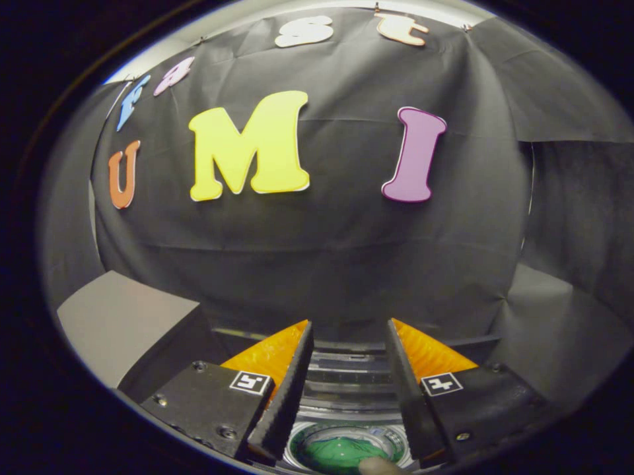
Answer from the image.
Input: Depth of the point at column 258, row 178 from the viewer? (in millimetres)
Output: Estimated at 509 mm.
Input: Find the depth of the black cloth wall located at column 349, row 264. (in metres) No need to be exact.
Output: The black cloth wall located at column 349, row 264 sits about 0.58 m away.
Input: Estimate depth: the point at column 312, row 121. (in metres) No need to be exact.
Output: Somewhere near 0.45 m.
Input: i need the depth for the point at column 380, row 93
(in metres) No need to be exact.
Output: Around 0.40 m.
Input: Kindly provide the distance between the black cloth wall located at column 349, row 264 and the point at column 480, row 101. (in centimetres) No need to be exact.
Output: Close to 68 cm.
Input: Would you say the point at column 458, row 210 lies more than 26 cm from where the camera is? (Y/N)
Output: Y.
